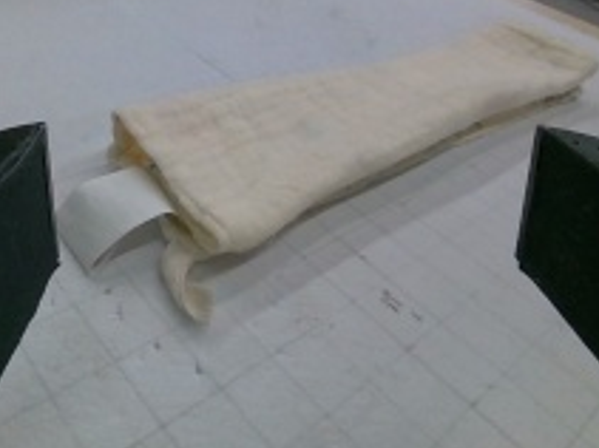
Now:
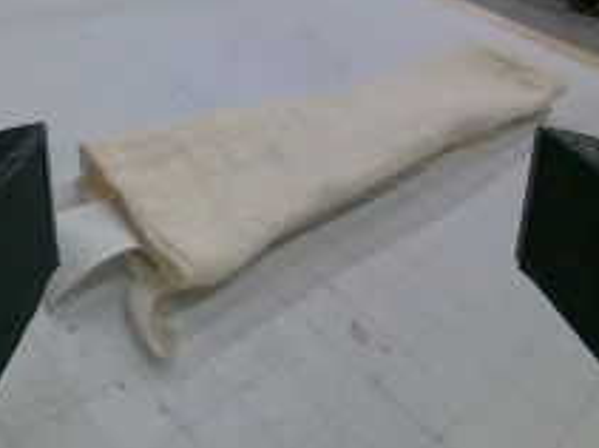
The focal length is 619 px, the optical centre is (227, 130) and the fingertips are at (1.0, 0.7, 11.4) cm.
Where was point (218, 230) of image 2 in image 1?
[251, 198]
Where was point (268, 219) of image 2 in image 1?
[300, 188]
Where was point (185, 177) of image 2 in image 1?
[218, 146]
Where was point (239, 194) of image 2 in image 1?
[271, 163]
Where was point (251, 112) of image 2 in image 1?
[281, 85]
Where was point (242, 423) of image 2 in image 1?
[277, 384]
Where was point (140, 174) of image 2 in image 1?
[173, 142]
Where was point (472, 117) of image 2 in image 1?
[503, 95]
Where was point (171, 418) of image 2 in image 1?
[207, 377]
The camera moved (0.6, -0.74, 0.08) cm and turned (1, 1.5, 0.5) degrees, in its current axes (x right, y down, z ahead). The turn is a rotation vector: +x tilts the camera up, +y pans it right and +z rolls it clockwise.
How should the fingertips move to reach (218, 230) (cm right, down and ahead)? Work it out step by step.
In image 1: (251, 198)
Lens distortion: small
With the camera's turn undone = (251, 198) rotated by (-1, -1.5, -0.5) degrees = (235, 209)
Shift in y = 209 - 230 = -21 px
Pixels from centre = 209 - 130 = 79 px
Depth = (focal length · move down - pixels from centre · move ahead) / shift = (619 · (-0.74) - 79 · 0.08) / (-21) = (-458.06 - 6.32) / (-21) = -464.38 / (-21) = 22.1 cm
Right of the camera = (x - centre x) · depth / focal length = (218 - 227) · 22.1 / 619 = -0.3 cm
Down from the camera = (y - centre y) · depth / focal length = (230 - 130) · 22.1 / 619 = 3.6 cm
From the fingertips = (right, down, depth) - fingertips = (-0.3, 3.6, 22.1) - (1.0, 0.7, 11.4) = (-1.3, 2.9, 10.7) cm
Between the fingers? no
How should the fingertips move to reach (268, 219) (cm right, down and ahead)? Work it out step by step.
In image 1: (300, 188)
Lens distortion: small
With the camera's turn undone = (300, 188) rotated by (-1, -1.5, -0.5) degrees = (284, 198)
Shift in y = 198 - 219 = -21 px
Pixels from centre = 198 - 130 = 68 px
Depth = (focal length · move down - pixels from centre · move ahead) / shift = (619 · (-0.74) - 68 · 0.08) / (-21) = (-458.06 - 5.44) / (-21) = -463.5 / (-21) = 22.1 cm
Right of the camera = (x - centre x) · depth / focal length = (268 - 227) · 22.1 / 619 = 1.5 cm
Down from the camera = (y - centre y) · depth / focal length = (219 - 130) · 22.1 / 619 = 3.2 cm
From the fingertips = (right, down, depth) - fingertips = (1.5, 3.2, 22.1) - (1.0, 0.7, 11.4) = (0.5, 2.5, 10.7) cm
Between the fingers? no
